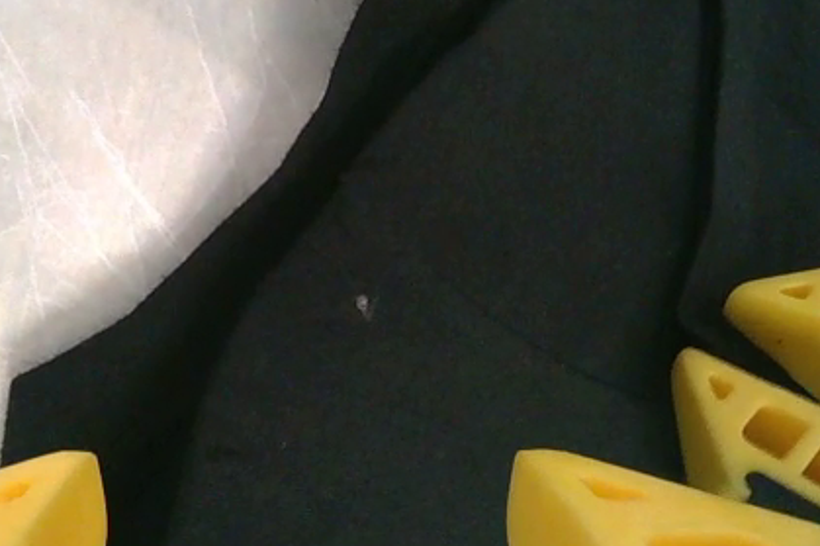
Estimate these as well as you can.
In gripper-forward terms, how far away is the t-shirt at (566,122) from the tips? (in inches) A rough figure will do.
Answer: Looks like 4 inches.
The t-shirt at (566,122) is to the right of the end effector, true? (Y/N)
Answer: Y
